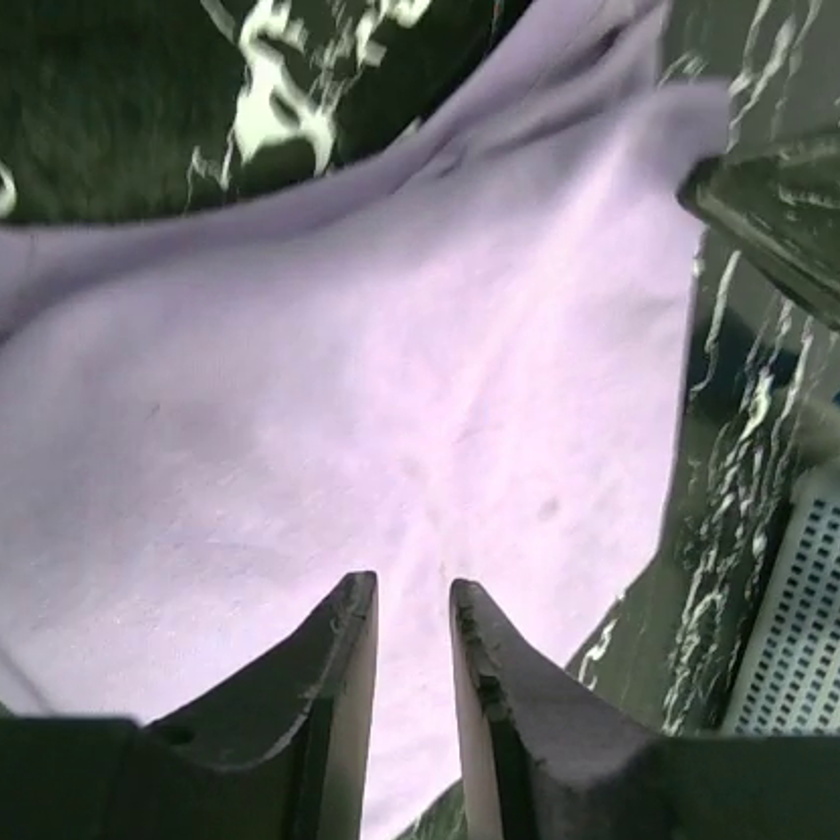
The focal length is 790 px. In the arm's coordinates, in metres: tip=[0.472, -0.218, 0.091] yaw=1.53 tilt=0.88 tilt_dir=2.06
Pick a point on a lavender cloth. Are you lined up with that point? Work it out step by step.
Lavender cloth: pixel (106, 450)
Spot straight below the gripper: (253, 507)
Offset right in the image ~ -0.029 m
Offset up in the image ~ 0.022 m
Image right, in the arm's axes = (cos(yaw), sin(yaw)) = (cos(1.53), sin(1.53)) = (0.041, 0.999)
Image up, in the arm's axes = (-sin(yaw), cos(yaw)) = (-0.999, 0.041)
Move = offset right * image right + offset up * image up = -0.029 * (0.041, 0.999) + 0.022 * (-0.999, 0.041) = (-0.023, -0.028) m
Goal = tip + move = (0.472, -0.218) + (-0.023, -0.028) = (0.449, -0.246) m
Length of the move = sqrt((-0.023)**2 + (-0.028)**2) = 0.036 m
Lined up (within 0.02 m)? 0.036 >= 0.02, so no
